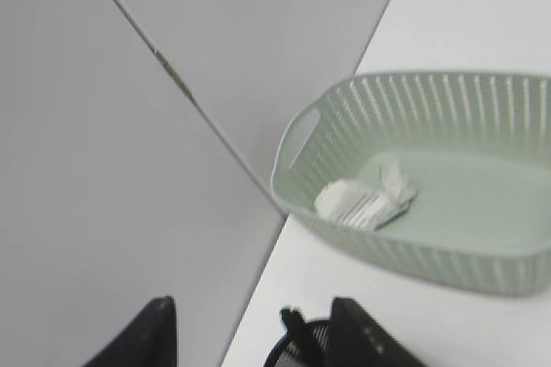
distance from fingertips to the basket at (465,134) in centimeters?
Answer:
35.4
